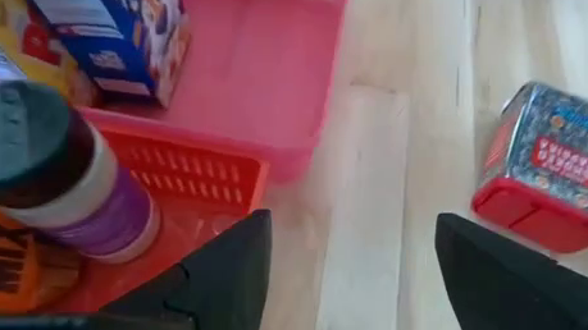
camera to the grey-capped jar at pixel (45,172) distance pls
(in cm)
14.9 cm
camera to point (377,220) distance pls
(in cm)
25.5 cm
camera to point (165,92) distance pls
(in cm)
28.0 cm
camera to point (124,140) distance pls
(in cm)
21.7 cm
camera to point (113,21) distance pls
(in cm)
21.1 cm
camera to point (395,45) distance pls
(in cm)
31.4 cm
